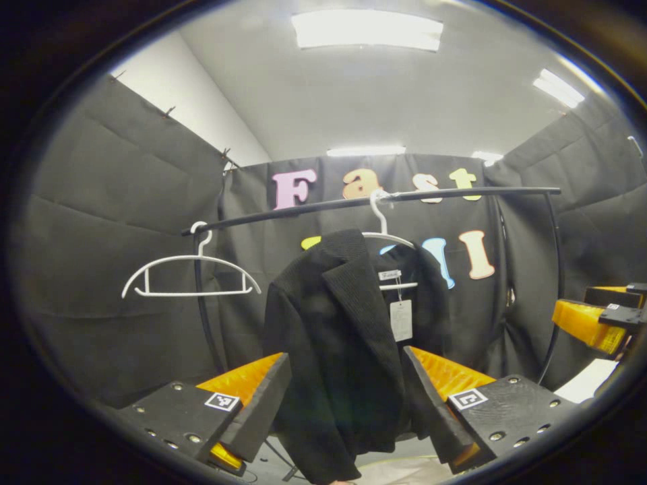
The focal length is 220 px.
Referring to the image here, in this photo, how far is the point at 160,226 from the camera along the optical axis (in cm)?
81.6

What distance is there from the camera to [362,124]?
254.1 cm

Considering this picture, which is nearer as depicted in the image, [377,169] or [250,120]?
[377,169]

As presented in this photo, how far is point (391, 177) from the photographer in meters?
1.258

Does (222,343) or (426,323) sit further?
(222,343)

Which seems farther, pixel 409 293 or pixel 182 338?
pixel 182 338

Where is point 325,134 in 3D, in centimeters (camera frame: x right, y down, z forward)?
(-1.0, -183.3, 284.9)

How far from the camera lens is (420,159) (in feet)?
4.117

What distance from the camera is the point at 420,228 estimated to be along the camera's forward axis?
1098mm

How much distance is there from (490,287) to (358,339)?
3.529 ft

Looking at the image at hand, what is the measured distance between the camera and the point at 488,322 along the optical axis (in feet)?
2.775

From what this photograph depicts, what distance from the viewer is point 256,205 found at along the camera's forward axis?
1333 mm

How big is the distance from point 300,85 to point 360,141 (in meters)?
1.343

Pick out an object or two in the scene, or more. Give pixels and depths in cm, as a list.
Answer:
- rail (340, 204): 43.6 cm
- white tag (402, 320): 42.8 cm
- dark jacket (344, 350): 27.0 cm

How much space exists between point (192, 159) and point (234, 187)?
1.318 ft

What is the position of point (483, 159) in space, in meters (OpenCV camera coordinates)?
(1.106, -0.677, 1.099)

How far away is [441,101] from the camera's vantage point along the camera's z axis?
1.704 m

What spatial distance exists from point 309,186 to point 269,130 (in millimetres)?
2251
